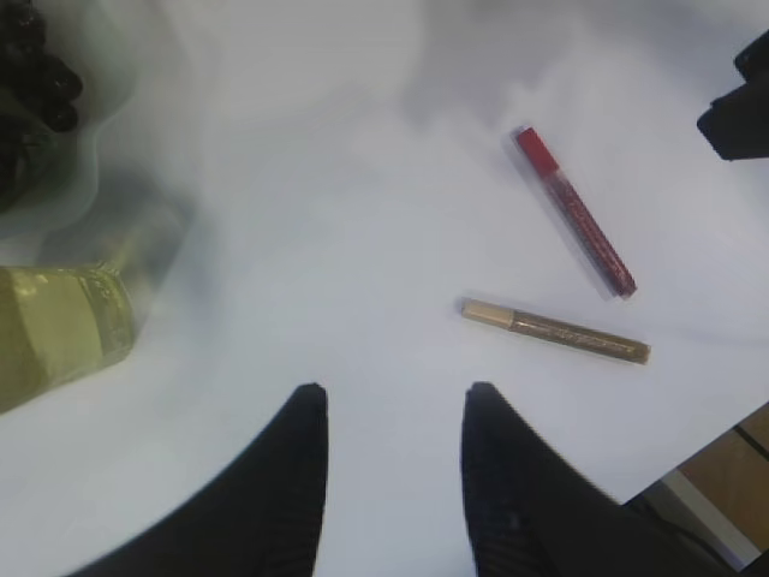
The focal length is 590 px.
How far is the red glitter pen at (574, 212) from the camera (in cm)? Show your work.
Actual size ≈ 12.8 cm
Opposite edges: (521, 131), (629, 294)
Size in the image = sqrt((629 - 521)^2 + (294 - 131)^2) = 196 px
Distance from the camera = focal length * actual size / size in the image = 590 * 12.8 / 196 = 38.5 cm
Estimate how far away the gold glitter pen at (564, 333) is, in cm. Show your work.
Actual size ≈ 12.7 cm
Opposite edges: (463, 307), (649, 355)
Size in the image = sqrt((649 - 463)^2 + (355 - 307)^2) = 192 px
Distance from the camera = focal length * actual size / size in the image = 590 * 12.7 / 192 = 39.0 cm
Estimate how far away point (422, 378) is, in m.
0.383
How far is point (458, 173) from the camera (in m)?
0.388
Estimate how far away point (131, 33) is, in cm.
36.7
